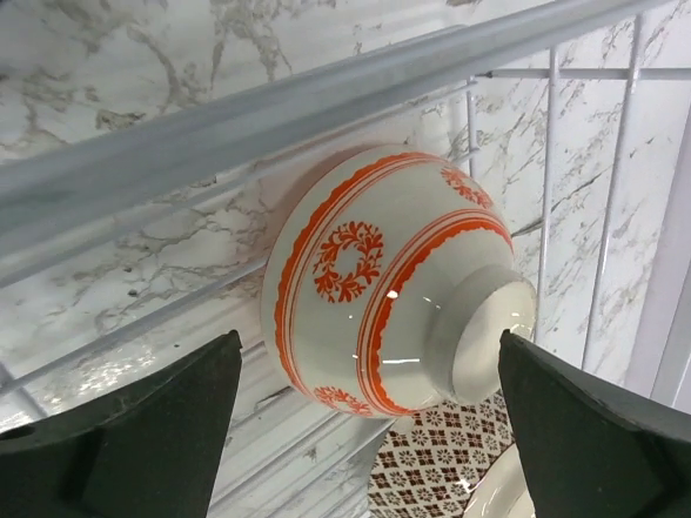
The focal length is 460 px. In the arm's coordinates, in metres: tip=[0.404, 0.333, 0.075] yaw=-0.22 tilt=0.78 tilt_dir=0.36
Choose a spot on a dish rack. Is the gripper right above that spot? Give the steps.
Dish rack: at (312, 112)
Going straight down, the gripper lands at: (368, 347)
Error right in the picture: about 0.021 m (measured in the arm's xy plane; from this camera angle, the point appears left of the landing spot)
Error up in the picture: about 0.065 m
Picture right, in the arm's axes = (cos(yaw), sin(yaw)) = (cos(-0.22), sin(-0.22)) = (0.976, -0.218)
Picture up, in the arm's axes = (-sin(yaw), cos(yaw)) = (0.218, 0.976)
Move = error right * picture right + error up * picture up = 0.021 * (0.976, -0.218) + 0.065 * (0.218, 0.976) = (0.035, 0.059) m
Target = tip + move = (0.404, 0.333) + (0.035, 0.059) = (0.439, 0.392) m
Length of the move = sqrt(0.035^2 + 0.059^2) = 0.069 m
Lined up (within 0.02 m)? 0.069 >= 0.02, so no
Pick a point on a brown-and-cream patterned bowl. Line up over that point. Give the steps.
Brown-and-cream patterned bowl: at (448, 490)
Going straight down, the gripper lands at: (368, 347)
Error right in the picture: about 0.048 m
Error up in the picture: about -0.106 m
Picture right, in the arm's axes = (cos(yaw), sin(yaw)) = (cos(-0.22), sin(-0.22)) = (0.976, -0.218)
Picture up, in the arm's axes = (-sin(yaw), cos(yaw)) = (0.218, 0.976)
Move = error right * picture right + error up * picture up = 0.048 * (0.976, -0.218) + (-0.106) * (0.218, 0.976) = (0.024, -0.114) m
Target = tip + move = (0.404, 0.333) + (0.024, -0.114) = (0.428, 0.219) m
Length of the move = sqrt(0.024^2 + (-0.114)^2) = 0.116 m
Lined up to begin with (within 0.02 m)? 0.116 >= 0.02, so no
